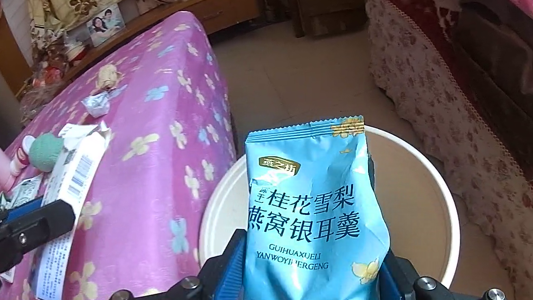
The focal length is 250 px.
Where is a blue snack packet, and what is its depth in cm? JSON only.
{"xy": [313, 207], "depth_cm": 11.3}
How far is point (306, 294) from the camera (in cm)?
8.5
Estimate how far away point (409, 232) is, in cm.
30.2
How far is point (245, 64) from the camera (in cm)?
117.1
